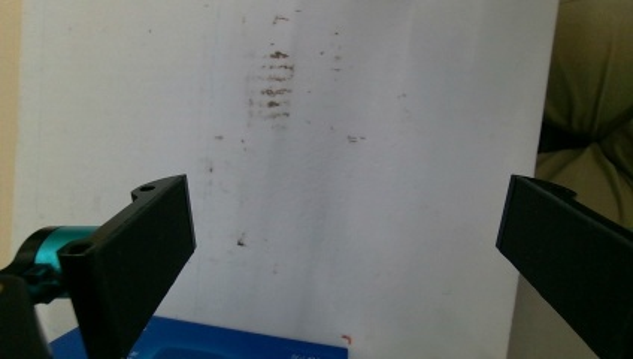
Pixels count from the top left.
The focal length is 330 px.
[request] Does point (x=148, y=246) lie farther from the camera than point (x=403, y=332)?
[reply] no
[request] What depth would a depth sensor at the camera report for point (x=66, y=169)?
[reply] about 32.7 centimeters
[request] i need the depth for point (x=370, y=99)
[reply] about 29.5 centimeters
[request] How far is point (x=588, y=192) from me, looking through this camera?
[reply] about 39.9 centimeters
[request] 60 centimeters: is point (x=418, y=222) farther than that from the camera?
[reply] no
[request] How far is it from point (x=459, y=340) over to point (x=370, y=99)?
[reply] about 23.6 centimeters
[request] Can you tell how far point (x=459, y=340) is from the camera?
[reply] about 29.8 centimeters
